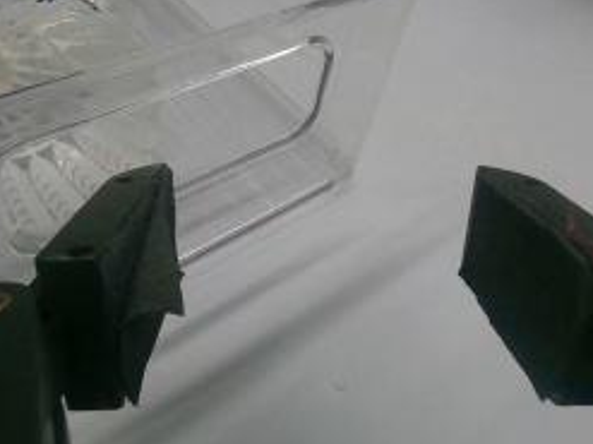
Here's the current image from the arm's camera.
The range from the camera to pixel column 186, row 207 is 17cm.
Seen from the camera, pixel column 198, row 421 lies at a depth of 13cm.
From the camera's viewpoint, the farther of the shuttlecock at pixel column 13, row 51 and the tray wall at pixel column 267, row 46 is the shuttlecock.
